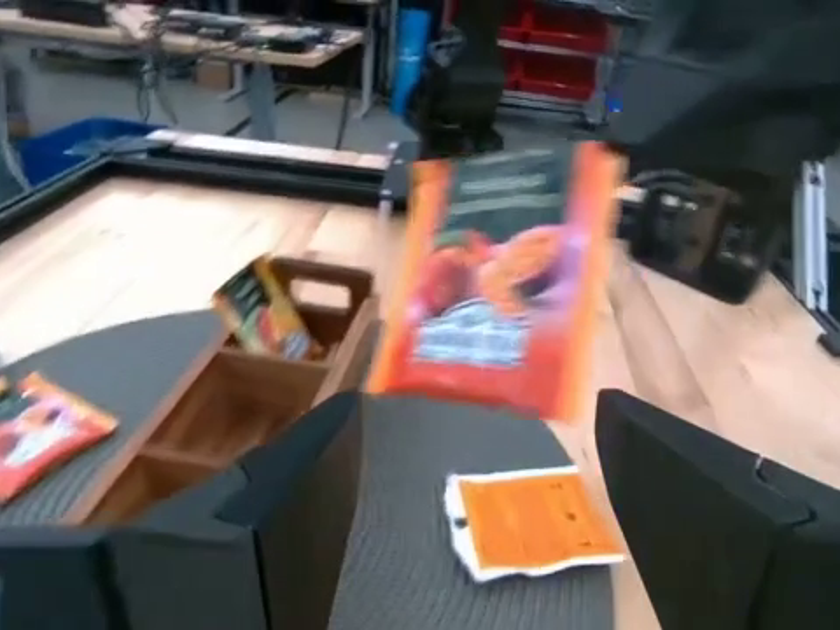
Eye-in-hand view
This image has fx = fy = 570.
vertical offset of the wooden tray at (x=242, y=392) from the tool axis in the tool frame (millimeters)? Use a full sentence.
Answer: The TCP, moving up or down in the tool frame to center on the wooden tray at (x=242, y=392), needs to go 91 millimeters down.
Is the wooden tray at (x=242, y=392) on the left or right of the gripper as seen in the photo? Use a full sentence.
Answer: To grasp the wooden tray at (x=242, y=392), the jaws have to slide left.
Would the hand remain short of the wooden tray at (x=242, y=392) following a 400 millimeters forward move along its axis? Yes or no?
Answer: No.
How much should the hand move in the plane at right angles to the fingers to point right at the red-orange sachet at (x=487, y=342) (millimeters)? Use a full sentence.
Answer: Getting the TCP in line with the red-orange sachet at (x=487, y=342) takes 4 millimeters to the right and 1 millimeter up.
